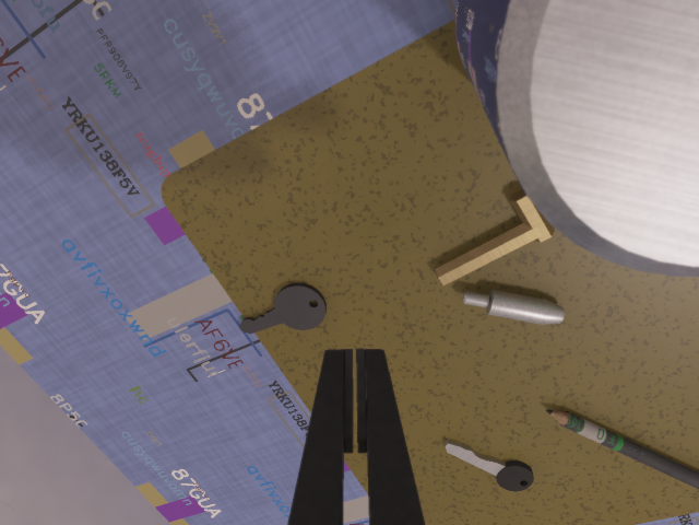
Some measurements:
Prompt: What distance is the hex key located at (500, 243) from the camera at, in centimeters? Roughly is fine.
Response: 21 centimeters

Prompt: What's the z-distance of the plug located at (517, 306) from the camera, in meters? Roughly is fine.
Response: 0.22 meters

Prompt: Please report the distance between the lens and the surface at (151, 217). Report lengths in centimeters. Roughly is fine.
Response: 23 centimeters

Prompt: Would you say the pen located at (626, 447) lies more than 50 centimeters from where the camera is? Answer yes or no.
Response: No

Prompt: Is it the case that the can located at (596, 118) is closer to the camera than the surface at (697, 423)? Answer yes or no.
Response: Yes

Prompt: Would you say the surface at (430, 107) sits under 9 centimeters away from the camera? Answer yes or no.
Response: No

